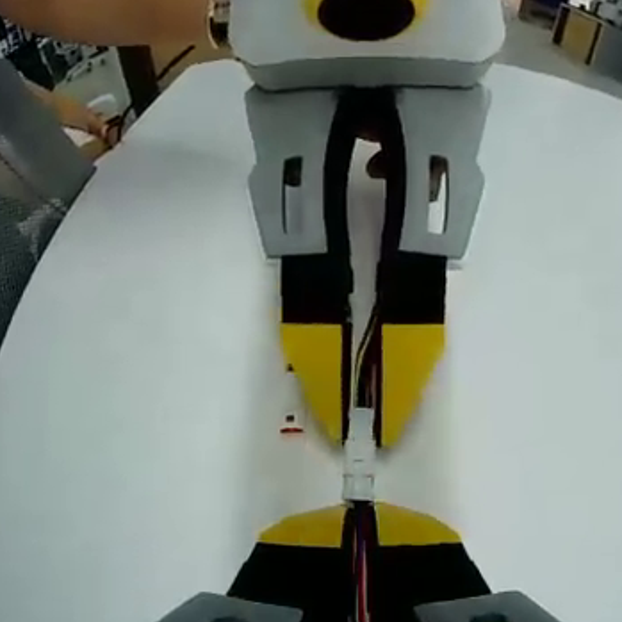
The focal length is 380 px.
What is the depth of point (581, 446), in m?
0.144
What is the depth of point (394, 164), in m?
0.117
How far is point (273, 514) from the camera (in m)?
0.131
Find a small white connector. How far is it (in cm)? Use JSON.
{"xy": [362, 437], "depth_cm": 13.6}
